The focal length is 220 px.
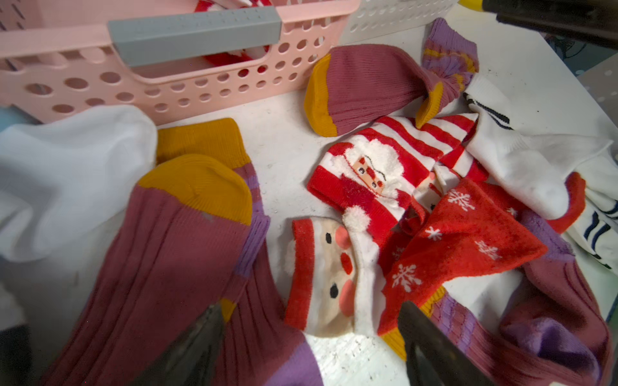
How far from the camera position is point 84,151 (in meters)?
0.15

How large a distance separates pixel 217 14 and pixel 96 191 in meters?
0.13

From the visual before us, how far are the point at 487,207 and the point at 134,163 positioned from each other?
0.27m

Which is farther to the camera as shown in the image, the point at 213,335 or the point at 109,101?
the point at 109,101

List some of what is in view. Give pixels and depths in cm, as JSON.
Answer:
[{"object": "red snowflake sock", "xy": [461, 240], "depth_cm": 15.8}, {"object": "Santa-face sock", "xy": [331, 277], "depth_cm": 15.1}]

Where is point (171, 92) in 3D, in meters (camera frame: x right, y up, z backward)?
(-0.088, 0.059, -0.141)

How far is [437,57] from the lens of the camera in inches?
10.68

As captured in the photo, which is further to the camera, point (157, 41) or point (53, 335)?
point (53, 335)

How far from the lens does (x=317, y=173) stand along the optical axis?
184mm

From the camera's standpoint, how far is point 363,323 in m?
0.14

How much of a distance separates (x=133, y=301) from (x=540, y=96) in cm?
51.5

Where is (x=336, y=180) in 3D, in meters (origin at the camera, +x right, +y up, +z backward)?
(0.025, 0.007, -0.184)

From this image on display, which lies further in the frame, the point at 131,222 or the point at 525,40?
the point at 525,40

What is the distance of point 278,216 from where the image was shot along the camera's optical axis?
0.17 m

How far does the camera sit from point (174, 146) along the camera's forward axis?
157mm

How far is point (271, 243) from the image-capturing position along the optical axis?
0.546 feet

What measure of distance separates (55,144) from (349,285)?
211 mm

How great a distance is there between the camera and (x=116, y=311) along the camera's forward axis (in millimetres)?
115
